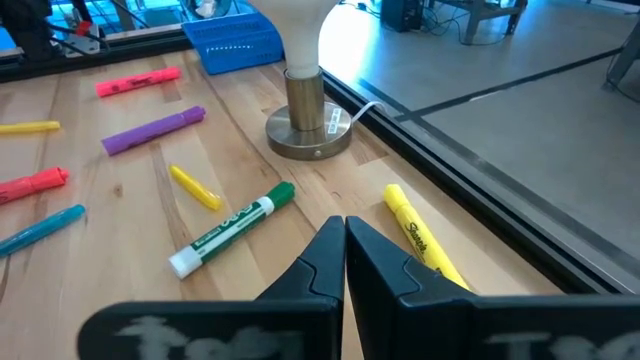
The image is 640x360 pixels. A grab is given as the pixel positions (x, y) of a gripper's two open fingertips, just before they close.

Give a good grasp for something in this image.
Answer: [[227, 216], [259, 241]]

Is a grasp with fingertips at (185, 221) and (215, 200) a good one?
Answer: No

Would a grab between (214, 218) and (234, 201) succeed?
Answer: No

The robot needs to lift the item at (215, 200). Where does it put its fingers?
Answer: [[178, 198], [206, 180]]

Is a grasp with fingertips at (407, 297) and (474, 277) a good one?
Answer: No

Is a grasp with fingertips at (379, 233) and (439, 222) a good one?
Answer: Yes

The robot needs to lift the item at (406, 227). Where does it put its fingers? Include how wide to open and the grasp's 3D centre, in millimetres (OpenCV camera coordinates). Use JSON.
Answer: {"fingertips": [[392, 240], [434, 229]], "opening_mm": 37, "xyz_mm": [79, 47, 267]}

